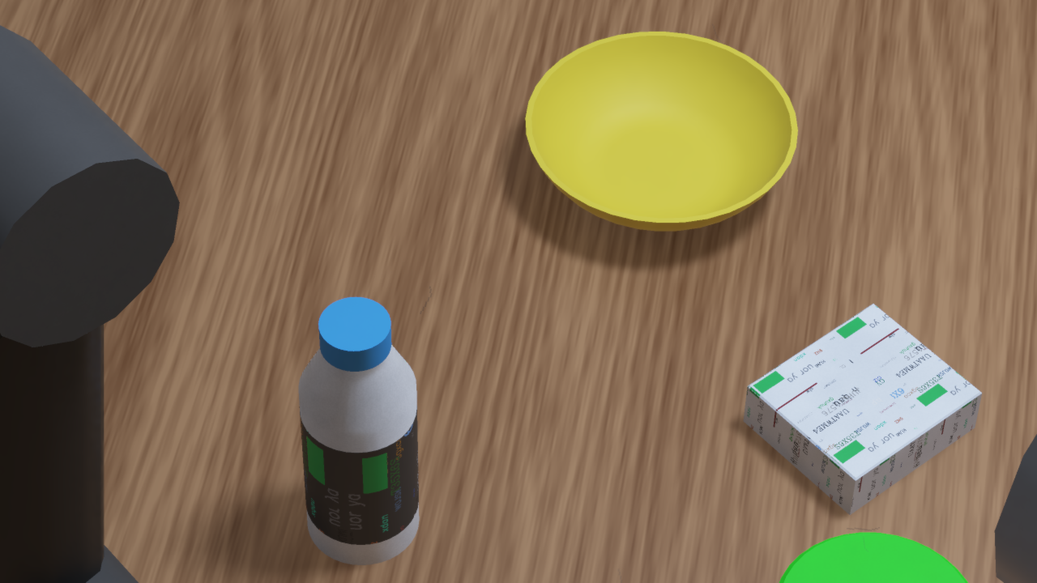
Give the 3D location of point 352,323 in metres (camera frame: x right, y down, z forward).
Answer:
(-0.069, 0.013, 1.178)

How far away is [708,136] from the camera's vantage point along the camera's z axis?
143.8 cm

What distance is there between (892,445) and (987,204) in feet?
0.624

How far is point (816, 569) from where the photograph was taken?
1.121 meters

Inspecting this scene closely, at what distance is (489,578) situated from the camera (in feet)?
4.122

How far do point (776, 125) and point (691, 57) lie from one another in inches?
2.44

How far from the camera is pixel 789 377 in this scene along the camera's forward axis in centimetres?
130.2

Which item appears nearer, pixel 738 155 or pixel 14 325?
pixel 14 325

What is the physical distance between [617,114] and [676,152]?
38 mm

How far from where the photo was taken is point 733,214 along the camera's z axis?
1.369 metres

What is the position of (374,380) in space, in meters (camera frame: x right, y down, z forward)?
(-0.060, 0.037, 1.184)

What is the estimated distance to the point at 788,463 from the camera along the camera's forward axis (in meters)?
1.302

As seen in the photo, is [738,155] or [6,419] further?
[738,155]

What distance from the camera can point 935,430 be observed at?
1.288m

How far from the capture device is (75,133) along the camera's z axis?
36.22 inches

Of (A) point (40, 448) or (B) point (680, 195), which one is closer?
(A) point (40, 448)

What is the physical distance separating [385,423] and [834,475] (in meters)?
0.216
